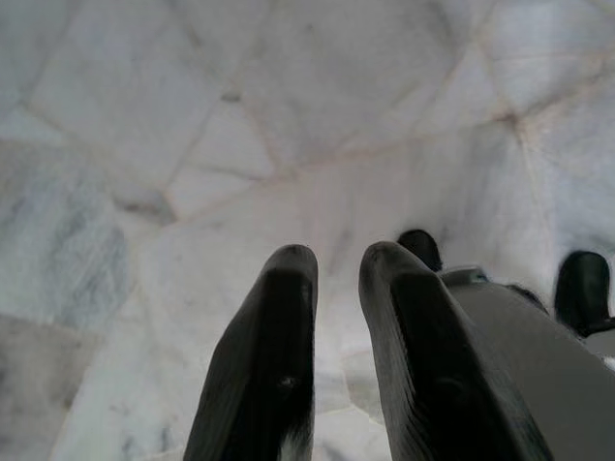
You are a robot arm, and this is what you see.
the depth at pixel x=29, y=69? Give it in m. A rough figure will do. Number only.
0.86

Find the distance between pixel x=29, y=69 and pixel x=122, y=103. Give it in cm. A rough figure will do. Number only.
27

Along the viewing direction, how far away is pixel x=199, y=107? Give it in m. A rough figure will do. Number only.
0.72

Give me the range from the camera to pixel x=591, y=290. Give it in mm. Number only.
616

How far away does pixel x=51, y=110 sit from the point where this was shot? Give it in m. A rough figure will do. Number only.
0.83

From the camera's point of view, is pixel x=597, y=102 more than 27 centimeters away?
yes

